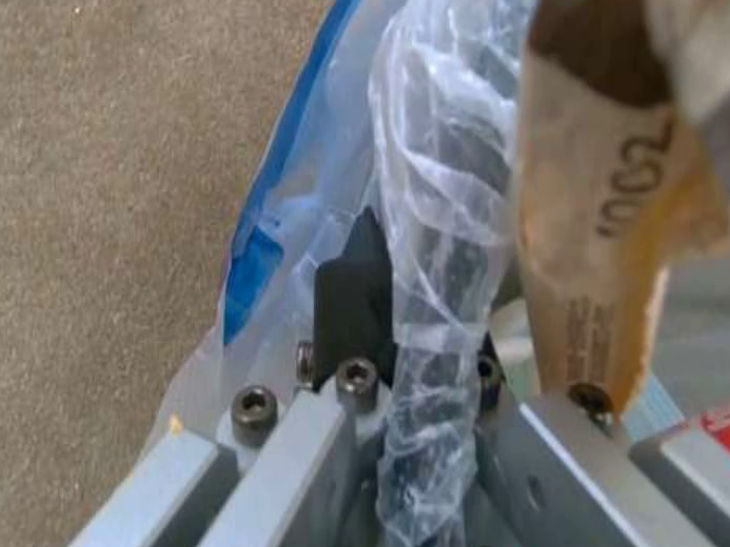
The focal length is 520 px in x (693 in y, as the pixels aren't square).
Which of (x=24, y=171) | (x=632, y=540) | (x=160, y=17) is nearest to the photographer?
(x=632, y=540)

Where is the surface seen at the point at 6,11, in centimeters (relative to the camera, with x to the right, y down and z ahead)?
(-24.9, -13.7, 33.5)

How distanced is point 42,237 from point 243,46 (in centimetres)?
18.9

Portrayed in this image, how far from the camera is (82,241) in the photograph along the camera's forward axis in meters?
0.352

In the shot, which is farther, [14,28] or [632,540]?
[14,28]

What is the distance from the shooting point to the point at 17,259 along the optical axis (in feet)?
1.092

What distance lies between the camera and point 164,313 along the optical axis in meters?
0.376

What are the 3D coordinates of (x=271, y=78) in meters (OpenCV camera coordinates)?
(-0.079, -0.123, 0.426)

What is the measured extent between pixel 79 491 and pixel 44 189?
15.9 centimetres

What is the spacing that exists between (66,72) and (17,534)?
0.789 feet

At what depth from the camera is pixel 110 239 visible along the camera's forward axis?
361mm

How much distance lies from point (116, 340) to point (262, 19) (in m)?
0.228

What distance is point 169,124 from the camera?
384 mm

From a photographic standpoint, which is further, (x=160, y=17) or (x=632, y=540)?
(x=160, y=17)

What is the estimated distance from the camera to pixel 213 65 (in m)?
0.403

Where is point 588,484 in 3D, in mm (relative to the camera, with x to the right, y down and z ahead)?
(32, 23, 77)

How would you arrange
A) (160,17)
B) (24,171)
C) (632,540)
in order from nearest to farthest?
1. (632,540)
2. (24,171)
3. (160,17)

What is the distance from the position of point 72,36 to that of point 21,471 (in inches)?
9.07

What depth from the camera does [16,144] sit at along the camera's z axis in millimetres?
335

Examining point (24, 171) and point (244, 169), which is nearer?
point (24, 171)

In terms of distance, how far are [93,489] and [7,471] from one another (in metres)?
0.054

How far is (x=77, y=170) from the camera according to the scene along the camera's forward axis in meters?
0.352

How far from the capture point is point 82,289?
351 millimetres
